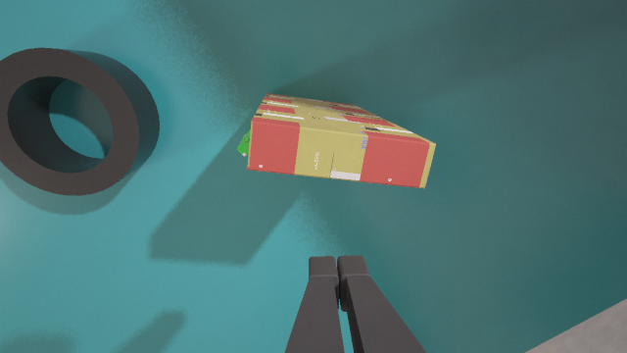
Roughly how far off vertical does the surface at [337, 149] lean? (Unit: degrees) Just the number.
90
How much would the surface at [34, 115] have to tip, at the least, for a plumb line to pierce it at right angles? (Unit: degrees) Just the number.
90
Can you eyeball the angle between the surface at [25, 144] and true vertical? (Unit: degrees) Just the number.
0
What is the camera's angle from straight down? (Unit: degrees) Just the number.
19
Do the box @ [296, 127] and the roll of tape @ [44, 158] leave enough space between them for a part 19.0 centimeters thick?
nope
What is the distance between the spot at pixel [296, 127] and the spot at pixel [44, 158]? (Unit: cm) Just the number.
25.3
